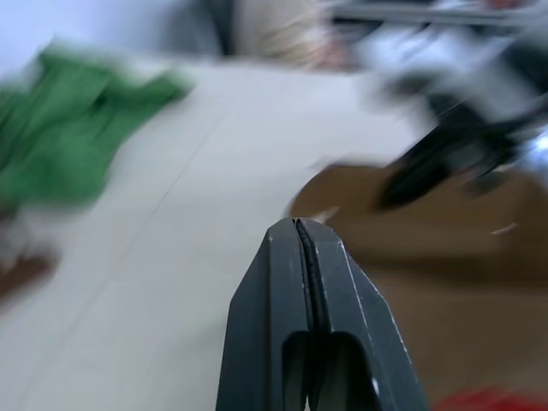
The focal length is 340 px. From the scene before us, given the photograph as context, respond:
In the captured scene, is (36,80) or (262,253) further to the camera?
(36,80)

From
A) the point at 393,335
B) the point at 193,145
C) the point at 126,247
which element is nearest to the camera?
the point at 393,335

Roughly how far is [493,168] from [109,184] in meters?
0.381

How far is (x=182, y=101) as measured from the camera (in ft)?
1.828

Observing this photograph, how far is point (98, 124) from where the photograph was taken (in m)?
0.398

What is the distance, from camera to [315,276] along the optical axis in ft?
0.218

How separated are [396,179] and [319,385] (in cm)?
21.1

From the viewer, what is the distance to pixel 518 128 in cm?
20.9

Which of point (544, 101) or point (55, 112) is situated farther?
point (55, 112)

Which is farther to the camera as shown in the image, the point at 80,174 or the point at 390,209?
the point at 80,174

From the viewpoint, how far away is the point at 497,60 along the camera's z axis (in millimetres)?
207

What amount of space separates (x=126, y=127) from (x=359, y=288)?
448 mm

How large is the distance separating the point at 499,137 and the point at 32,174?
0.424m

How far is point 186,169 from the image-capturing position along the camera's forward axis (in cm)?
41.4

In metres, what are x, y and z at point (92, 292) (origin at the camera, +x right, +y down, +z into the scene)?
(-0.150, 0.072, 0.280)

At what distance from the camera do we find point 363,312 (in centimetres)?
6.1

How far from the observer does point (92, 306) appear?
27.0 centimetres

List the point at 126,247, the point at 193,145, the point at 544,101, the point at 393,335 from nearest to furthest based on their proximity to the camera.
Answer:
the point at 393,335
the point at 544,101
the point at 126,247
the point at 193,145

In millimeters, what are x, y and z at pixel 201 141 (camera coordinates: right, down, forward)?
(-97, -89, 461)

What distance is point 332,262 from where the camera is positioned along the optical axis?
69mm

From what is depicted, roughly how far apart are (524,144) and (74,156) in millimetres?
400

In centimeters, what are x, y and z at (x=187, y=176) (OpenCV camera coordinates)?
(-10.1, -3.6, 40.1)

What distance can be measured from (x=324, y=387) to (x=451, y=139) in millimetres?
213
